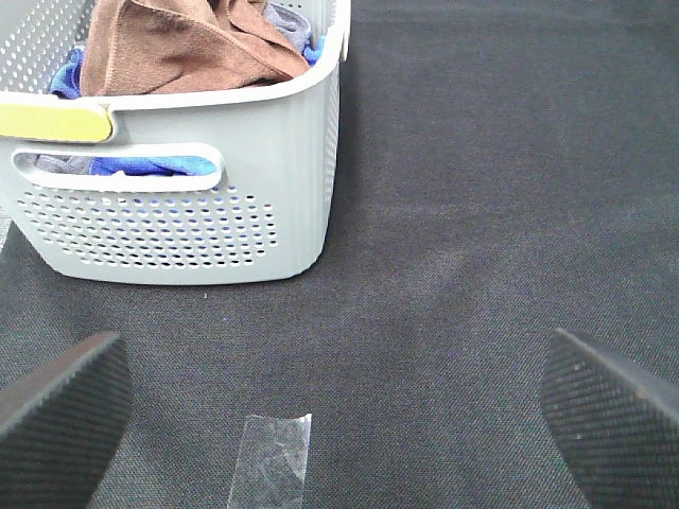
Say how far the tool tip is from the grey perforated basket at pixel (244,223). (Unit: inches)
10 in.
